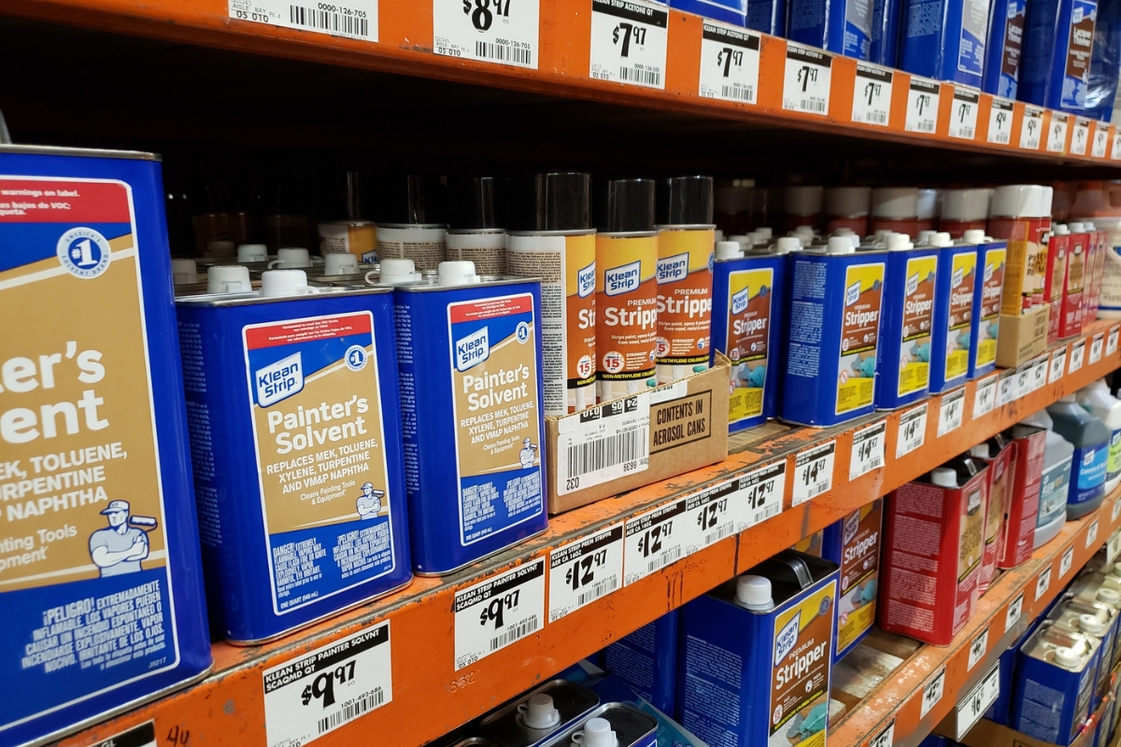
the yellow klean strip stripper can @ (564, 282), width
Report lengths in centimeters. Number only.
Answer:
6.1
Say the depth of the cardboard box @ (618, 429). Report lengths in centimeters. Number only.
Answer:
80.7
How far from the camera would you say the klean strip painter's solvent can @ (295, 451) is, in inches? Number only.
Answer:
23.3
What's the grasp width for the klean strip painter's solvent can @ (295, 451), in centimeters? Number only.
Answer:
11.7
